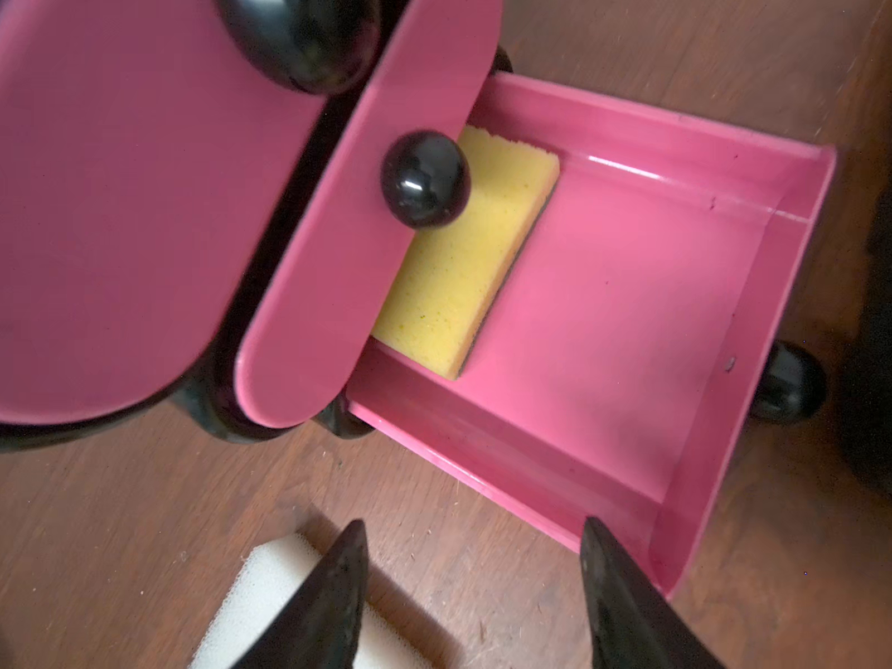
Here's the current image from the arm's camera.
How far sideways must you move the gripper to be aligned with the yellow sponge at pixel 469,255, in mm? A rough figure will do. Leave out the unit. Positive means right.
Answer:
-5
How far must you still advance to be level with the yellow sponge at pixel 469,255, in mm? A rough figure will do. Leave out the unit.
Answer:
116
